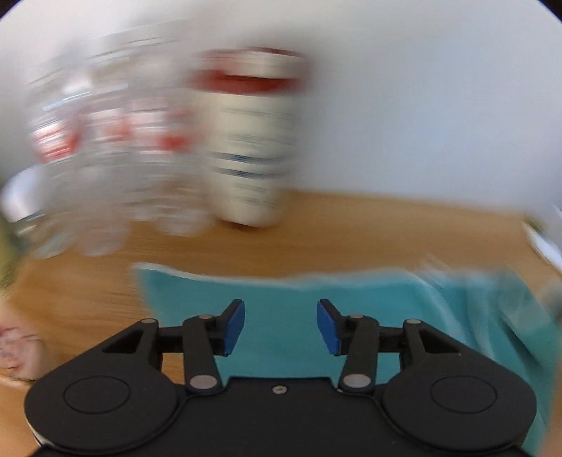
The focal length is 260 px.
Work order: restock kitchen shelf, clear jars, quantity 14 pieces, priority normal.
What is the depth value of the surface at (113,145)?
24.6cm

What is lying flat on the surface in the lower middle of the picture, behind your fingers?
It is a teal cloth, like a towel.

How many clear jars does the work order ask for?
The work order asks for 14 pieces.

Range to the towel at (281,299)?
24.3cm

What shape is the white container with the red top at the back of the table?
It is roughly cylindrical.

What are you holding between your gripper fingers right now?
Nothing appears to be held, as the two blue-tipped fingers are apart with a gap between them.

